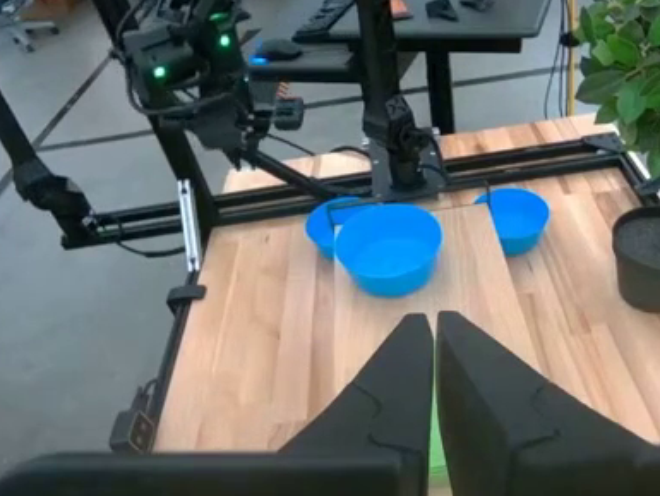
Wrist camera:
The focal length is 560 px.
- How wide is the bright blue round plastic bowl at pixel <391, 237>, so I know how far to open the claw?
A. 11.1 cm
B. 16.5 cm
C. 24.5 cm
- A
- Not the pixel distance, the real one: how far is the bright blue round plastic bowl at pixel <391, 237> from the dark pot at pixel <654, 285>?
A. 5.6 cm
B. 32.7 cm
C. 18.2 cm
D. 10.1 cm
- B
- Checking: how far is the bright blue round plastic bowl at pixel <391, 237> from my camera right now?
A. 64.4 cm
B. 118.6 cm
- A
